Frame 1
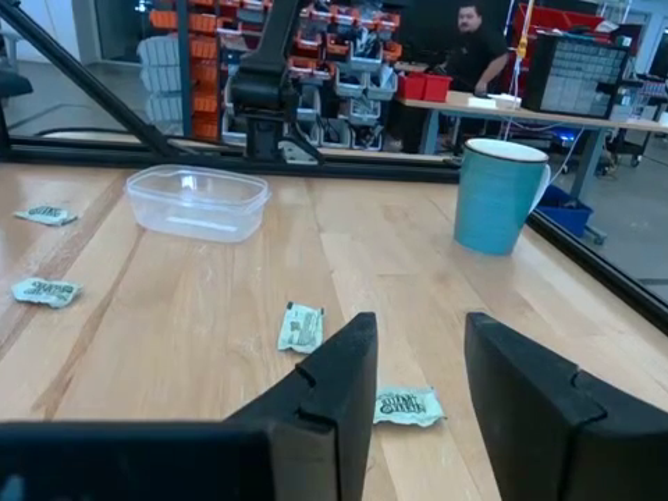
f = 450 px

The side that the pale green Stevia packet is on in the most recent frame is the left.
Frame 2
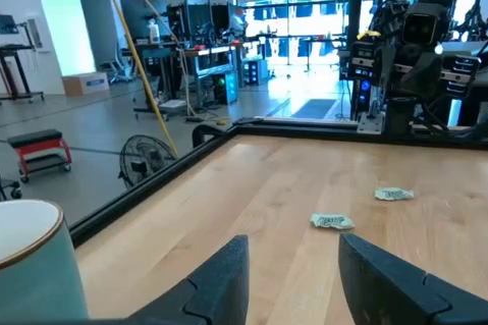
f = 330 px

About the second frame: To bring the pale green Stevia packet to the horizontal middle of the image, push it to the left.
